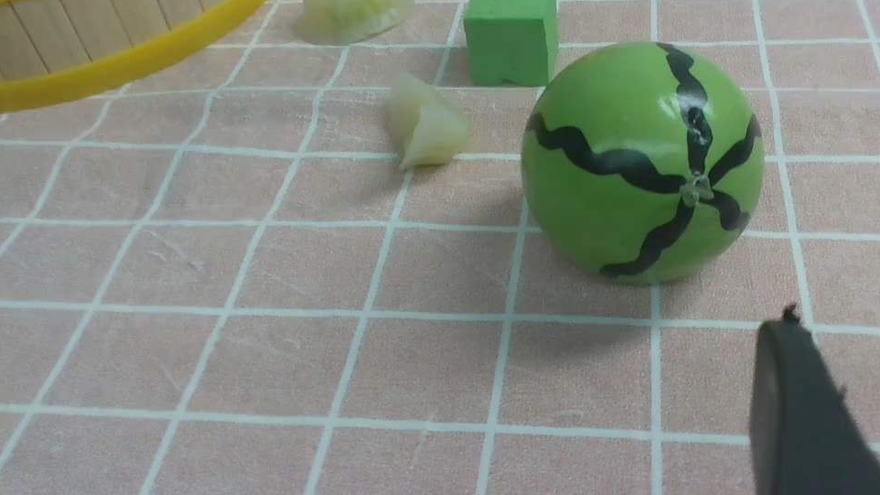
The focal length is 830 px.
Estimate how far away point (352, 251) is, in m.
0.307
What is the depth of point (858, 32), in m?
0.378
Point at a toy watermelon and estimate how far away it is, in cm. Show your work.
Position in the image: (643, 141)
Edge pixels: (521, 163), (763, 163)
Span in the image = 763 − 521 = 242 px
Real span ≈ 7.2 cm
Depth = focal length × real span / span in the image = 830 × 7.2 / 242 = 24.7 cm
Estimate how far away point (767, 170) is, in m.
0.318
